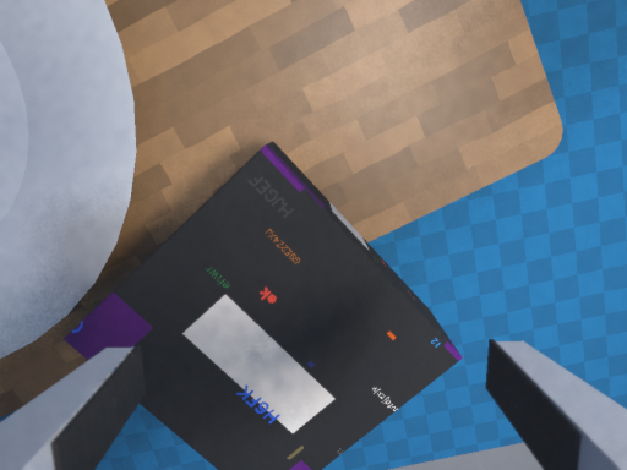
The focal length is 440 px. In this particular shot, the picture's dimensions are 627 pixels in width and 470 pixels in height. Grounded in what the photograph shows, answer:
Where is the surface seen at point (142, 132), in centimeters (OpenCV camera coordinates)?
(-8.5, -5.1, 21.8)

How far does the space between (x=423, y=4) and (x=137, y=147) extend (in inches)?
6.08

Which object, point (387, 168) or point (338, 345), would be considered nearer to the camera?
point (338, 345)

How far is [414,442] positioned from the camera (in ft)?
0.876

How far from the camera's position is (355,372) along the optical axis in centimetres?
19.2

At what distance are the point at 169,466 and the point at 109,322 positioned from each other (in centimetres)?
13.4

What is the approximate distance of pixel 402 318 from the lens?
18.6 centimetres

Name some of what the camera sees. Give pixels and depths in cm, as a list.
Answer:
- box (270, 326): 18.6 cm

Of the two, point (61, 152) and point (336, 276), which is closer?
point (336, 276)

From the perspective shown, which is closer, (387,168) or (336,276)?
(336,276)

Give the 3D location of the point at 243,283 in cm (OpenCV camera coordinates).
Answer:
(-2.9, 2.0, 18.1)

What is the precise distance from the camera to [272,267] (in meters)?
0.179

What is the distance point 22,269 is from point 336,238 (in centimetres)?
16.3

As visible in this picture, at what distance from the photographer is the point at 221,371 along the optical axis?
0.624 ft

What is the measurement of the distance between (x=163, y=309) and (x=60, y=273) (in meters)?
0.075

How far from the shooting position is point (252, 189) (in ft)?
0.562

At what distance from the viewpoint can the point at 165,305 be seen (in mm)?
182

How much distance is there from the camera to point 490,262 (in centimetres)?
24.1
